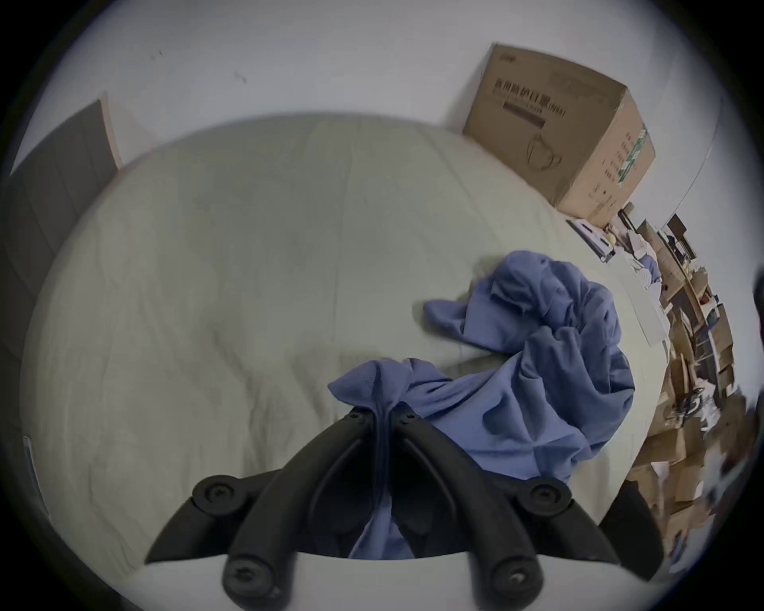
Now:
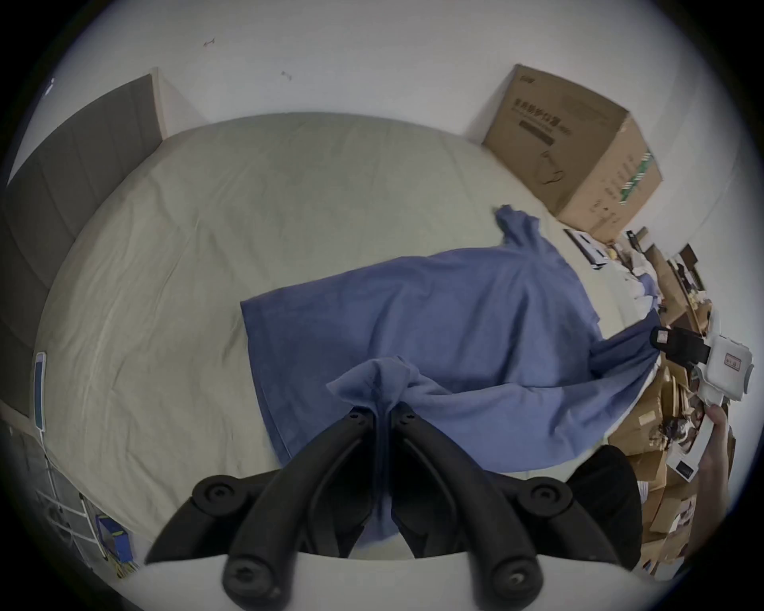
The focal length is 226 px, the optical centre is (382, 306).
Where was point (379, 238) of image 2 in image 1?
[364, 273]
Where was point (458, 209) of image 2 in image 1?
[459, 213]
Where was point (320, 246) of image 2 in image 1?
[280, 301]
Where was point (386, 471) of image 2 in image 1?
on the gripper
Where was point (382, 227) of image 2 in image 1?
[366, 255]
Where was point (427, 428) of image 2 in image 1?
on the gripper
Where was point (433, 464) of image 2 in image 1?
on the gripper
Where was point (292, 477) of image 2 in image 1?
on the gripper
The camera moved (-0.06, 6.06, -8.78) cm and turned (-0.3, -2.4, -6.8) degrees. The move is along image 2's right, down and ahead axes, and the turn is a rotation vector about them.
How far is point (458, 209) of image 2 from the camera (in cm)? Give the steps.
In image 1: (459, 213)
Lens distortion: too large to triangulate
Estimated depth ≈ 39.9 cm
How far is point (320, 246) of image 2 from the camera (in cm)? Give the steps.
In image 1: (280, 301)
Lens distortion: small
Corrected for the turn = (280, 301) rotated by (0.3, 2.4, 6.8) degrees = (292, 289)
Parallax in y = 289 − 246 = 43 px
Pixels from centre = 289 − 306 = -17 px
Depth = (focal length × move down − pixels from centre × move ahead) / parallax = (226 × 6.06 − (-17) × (-8.78)) / 43 = (1369.56 − 149.26) / 43 = 1220.3 / 43 = 28.4 cm
